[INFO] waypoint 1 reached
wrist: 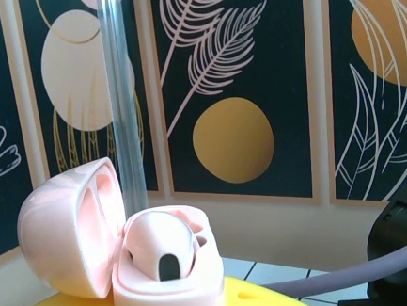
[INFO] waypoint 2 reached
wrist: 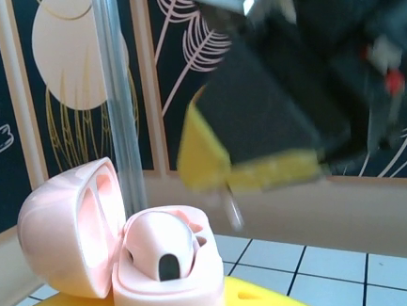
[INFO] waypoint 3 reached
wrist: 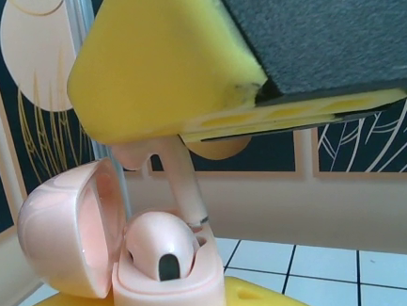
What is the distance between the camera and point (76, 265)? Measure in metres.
Depth: 0.064 m.
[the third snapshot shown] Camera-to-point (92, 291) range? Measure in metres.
The depth is 0.066 m.
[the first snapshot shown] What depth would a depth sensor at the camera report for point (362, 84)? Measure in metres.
That's 0.661 m.
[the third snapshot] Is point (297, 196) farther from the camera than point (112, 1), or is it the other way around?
That would be point (297, 196).
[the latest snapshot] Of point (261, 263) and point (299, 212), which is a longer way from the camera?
I think point (299, 212).
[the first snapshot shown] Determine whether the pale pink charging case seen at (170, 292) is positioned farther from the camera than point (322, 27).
nope
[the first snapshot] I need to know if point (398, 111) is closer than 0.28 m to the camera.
nope
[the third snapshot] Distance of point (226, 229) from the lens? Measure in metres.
That's 0.800 m.
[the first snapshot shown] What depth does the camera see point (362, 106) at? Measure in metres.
0.669 m or so.
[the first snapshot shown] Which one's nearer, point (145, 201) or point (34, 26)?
It's point (34, 26).
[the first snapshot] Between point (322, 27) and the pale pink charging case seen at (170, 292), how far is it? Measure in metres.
Close to 0.685 m.
